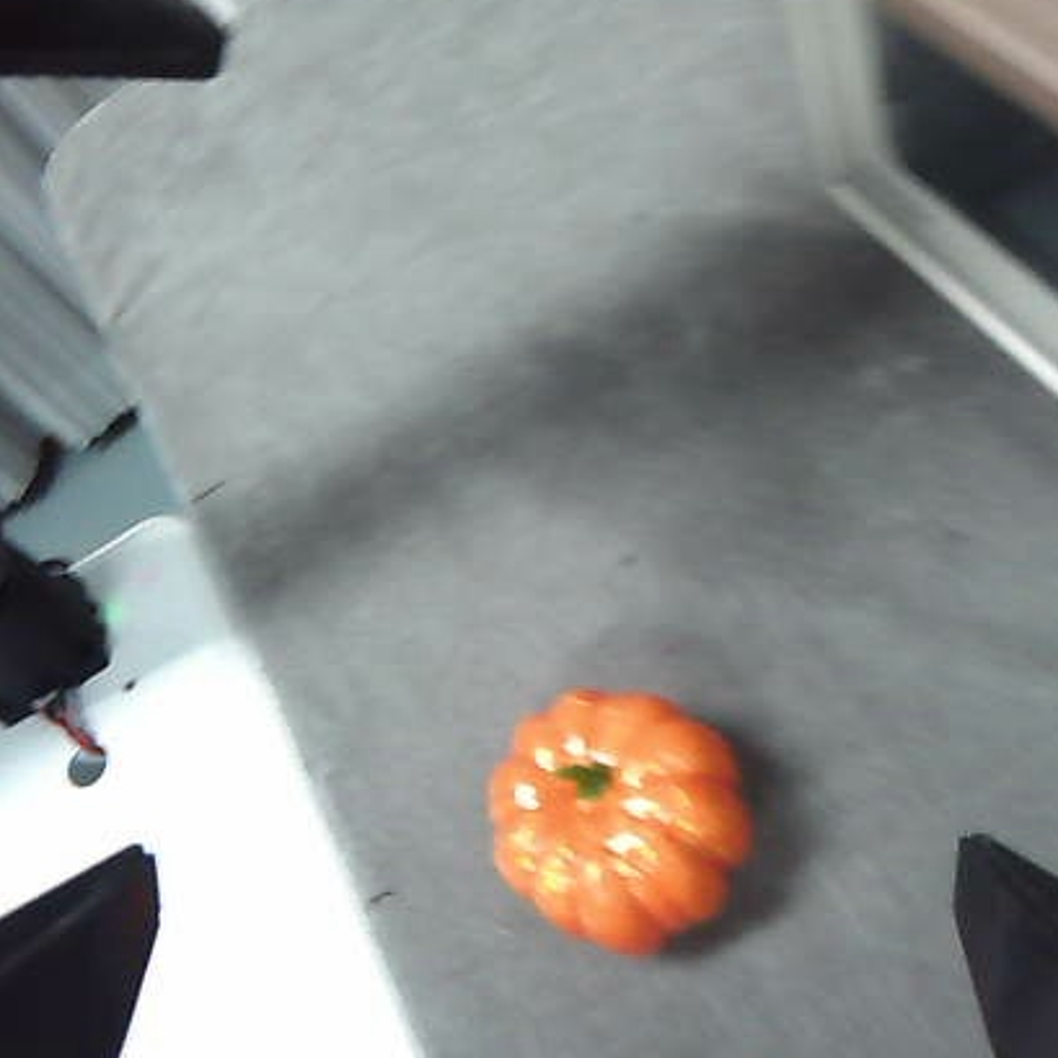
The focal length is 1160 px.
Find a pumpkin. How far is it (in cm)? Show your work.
Pixel: (619, 816)
Opposite edges: (500, 763), (736, 869)
Size in the image = sqrt((736 - 500)^2 + (869 - 763)^2) = 259 px
Real size ≈ 8.3 cm
Distance from the camera = focal length * real size / size in the image = 1160 * 8.3 / 259 = 37.2 cm
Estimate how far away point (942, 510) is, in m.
0.43
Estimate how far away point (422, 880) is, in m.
0.43
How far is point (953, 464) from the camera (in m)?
0.43
